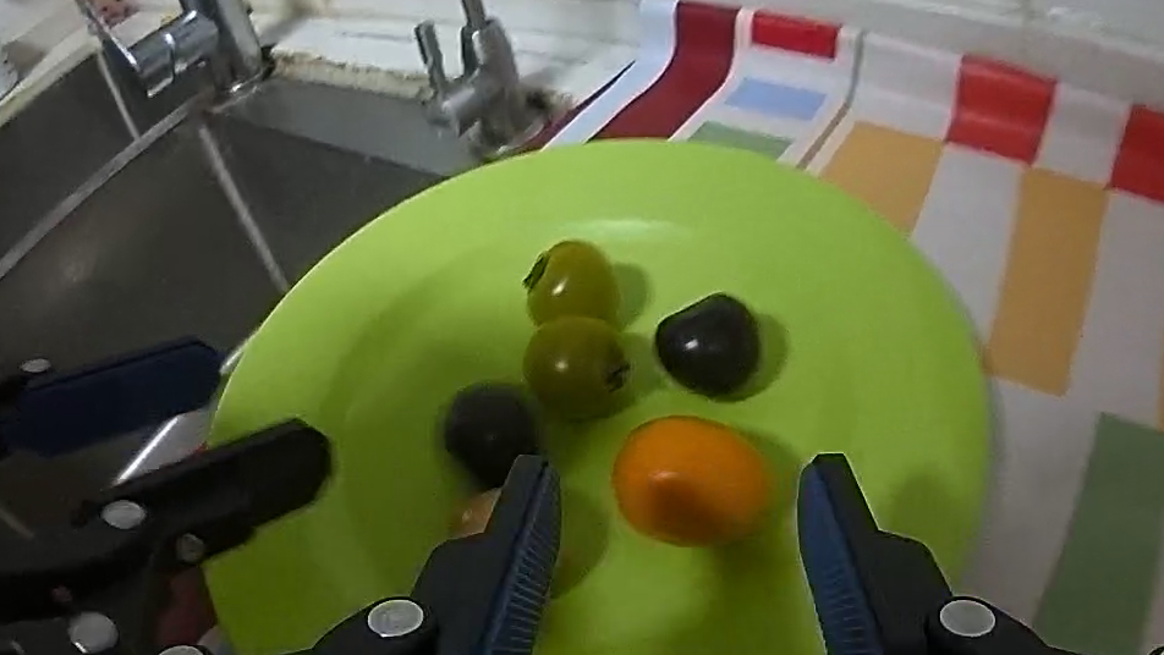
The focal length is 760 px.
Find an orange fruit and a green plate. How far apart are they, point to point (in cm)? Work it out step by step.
Orange fruit: at (690, 480), depth ≈ 15.8 cm
Green plate: at (862, 289), depth ≈ 21.3 cm
Gap in the image plane ≈ 6.4 cm
Depth gap = 21.3 - 15.8 = 5.5 cm
Total distance = sqrt(gap in the image plane^2 + depth gap^2) = sqrt(6.4^2 + 5.5^2) = 8.4 cm
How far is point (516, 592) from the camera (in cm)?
8.7
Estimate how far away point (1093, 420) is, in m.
0.187
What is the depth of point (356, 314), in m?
0.233
